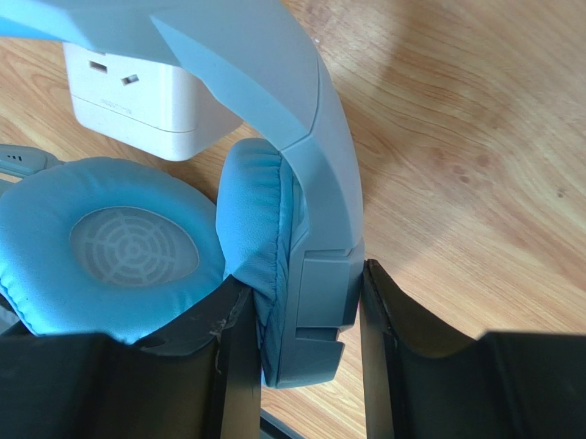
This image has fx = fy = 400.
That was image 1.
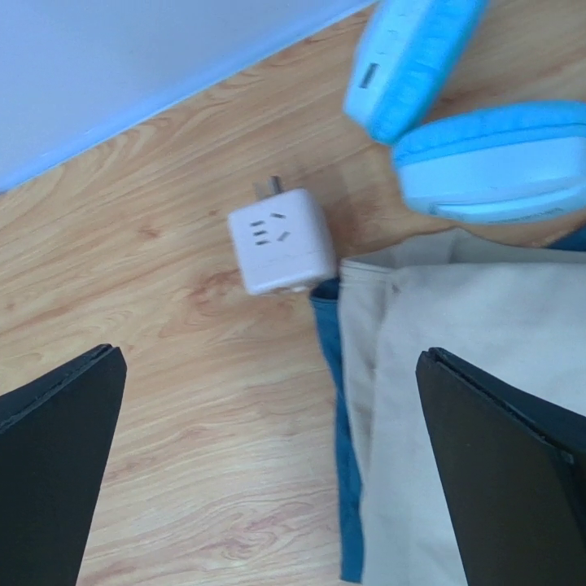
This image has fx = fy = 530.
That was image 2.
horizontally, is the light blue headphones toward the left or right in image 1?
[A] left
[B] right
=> [A] left
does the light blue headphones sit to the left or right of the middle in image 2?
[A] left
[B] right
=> [B] right
